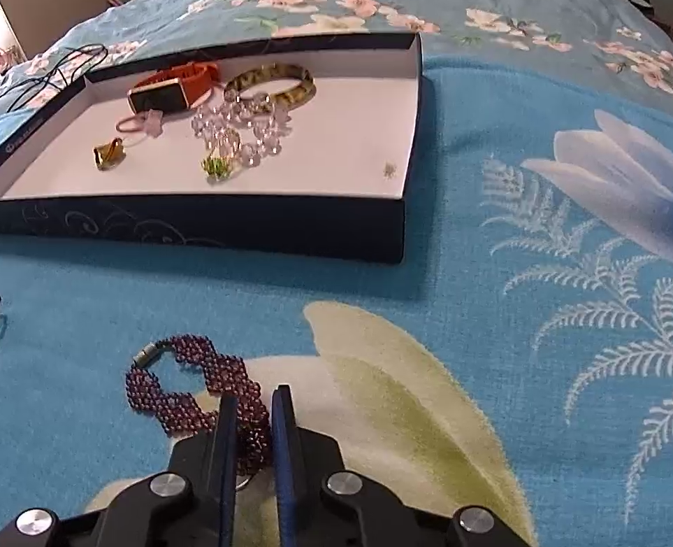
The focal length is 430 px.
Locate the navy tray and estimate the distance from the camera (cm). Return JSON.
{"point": [220, 231], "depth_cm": 17.2}
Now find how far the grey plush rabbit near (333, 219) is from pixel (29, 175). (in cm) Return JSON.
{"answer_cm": null}
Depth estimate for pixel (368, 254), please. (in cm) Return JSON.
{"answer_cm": 16.5}
